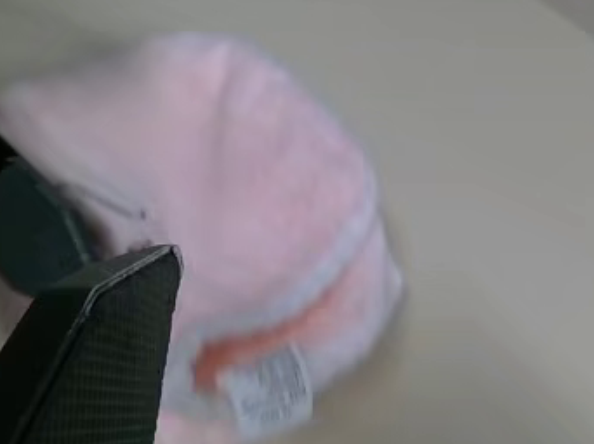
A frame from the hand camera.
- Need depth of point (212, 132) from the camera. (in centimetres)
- 26 centimetres
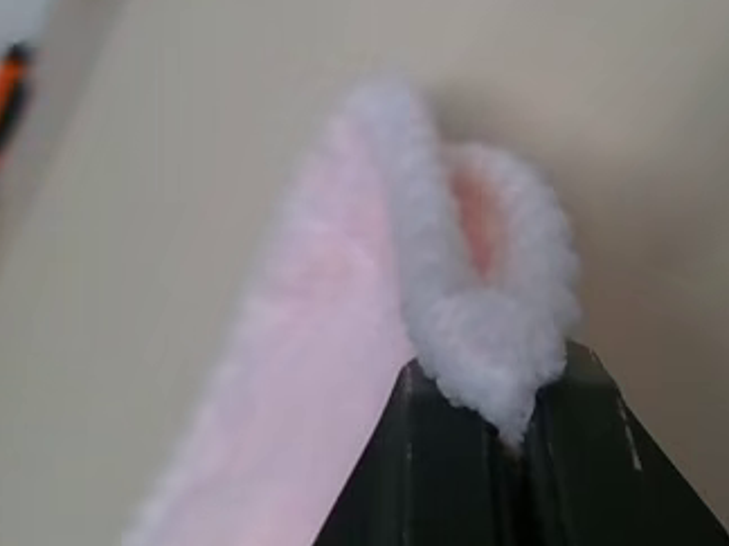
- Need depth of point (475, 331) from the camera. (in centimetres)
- 8 centimetres
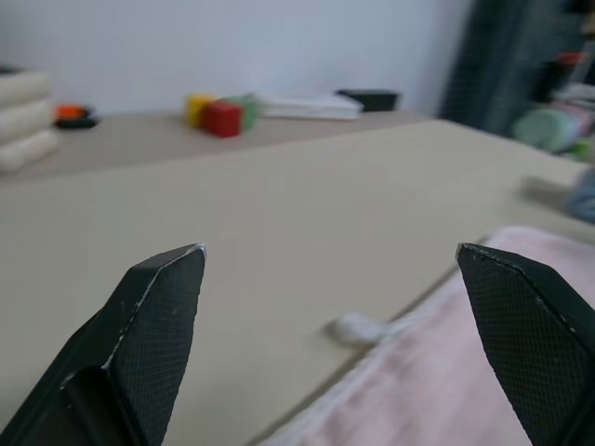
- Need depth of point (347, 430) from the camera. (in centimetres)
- 15 centimetres
